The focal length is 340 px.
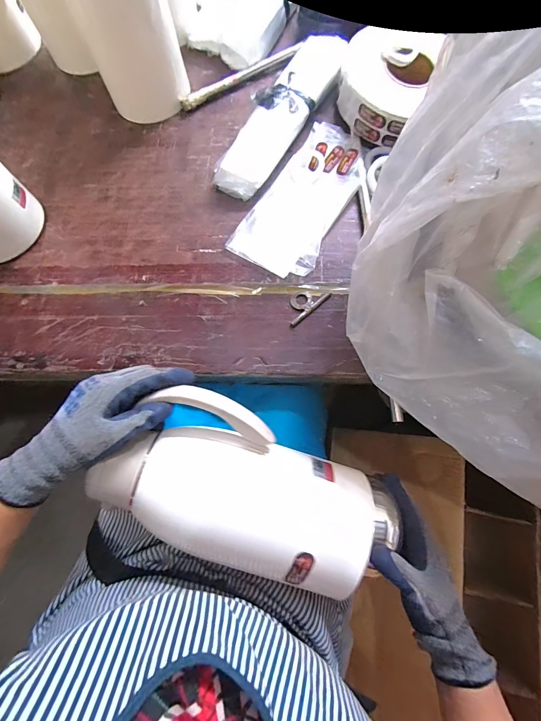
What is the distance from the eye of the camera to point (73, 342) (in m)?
0.476

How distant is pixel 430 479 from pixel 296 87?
68.0cm

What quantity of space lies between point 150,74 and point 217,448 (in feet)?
1.923

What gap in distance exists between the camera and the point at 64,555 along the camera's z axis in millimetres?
408

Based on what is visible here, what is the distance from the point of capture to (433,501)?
1.823ft

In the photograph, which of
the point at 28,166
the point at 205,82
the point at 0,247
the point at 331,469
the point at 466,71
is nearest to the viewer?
the point at 466,71

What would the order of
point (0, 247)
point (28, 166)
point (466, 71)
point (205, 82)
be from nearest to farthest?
point (466, 71), point (0, 247), point (28, 166), point (205, 82)

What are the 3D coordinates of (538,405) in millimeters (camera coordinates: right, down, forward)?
(202, 34, 257)

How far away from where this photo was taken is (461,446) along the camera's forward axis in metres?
0.290

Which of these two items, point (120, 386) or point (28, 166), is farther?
point (28, 166)

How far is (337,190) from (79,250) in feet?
1.324

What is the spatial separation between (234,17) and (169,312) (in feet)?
1.891

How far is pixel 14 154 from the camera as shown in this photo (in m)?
0.558

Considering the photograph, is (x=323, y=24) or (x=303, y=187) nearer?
(x=303, y=187)

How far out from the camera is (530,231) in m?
0.275

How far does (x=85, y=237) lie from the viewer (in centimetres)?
52.7

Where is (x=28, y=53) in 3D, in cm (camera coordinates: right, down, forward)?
(-44.8, -56.8, 63.1)

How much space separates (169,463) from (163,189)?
43.0cm

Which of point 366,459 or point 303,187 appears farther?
point 366,459

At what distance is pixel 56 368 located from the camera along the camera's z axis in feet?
1.535

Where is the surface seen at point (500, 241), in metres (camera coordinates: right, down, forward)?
(0.195, -0.101, 0.289)

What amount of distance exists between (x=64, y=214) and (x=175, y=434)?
1.376 ft

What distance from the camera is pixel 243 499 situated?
1.138ft
